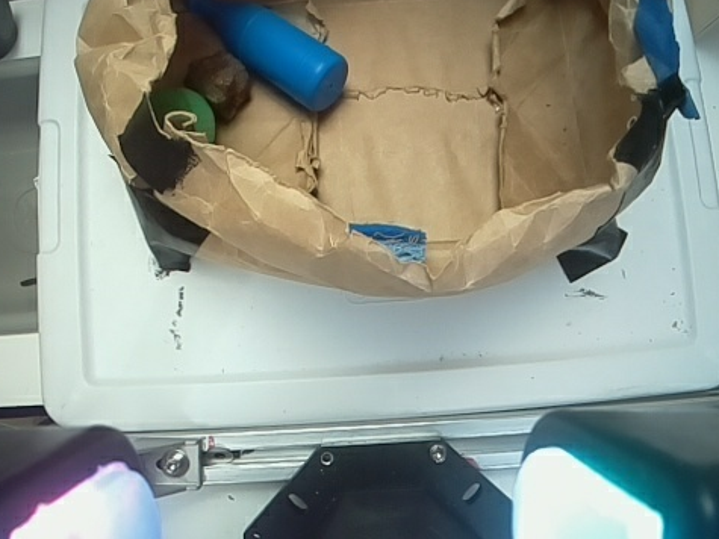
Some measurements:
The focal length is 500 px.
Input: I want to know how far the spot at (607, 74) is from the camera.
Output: 28.4 centimetres
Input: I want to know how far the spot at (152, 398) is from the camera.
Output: 27.7 centimetres
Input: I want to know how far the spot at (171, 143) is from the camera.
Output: 16.2 centimetres
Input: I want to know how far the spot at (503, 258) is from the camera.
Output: 17.3 centimetres
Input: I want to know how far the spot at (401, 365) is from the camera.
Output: 28.6 centimetres
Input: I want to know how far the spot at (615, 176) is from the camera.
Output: 17.6 centimetres
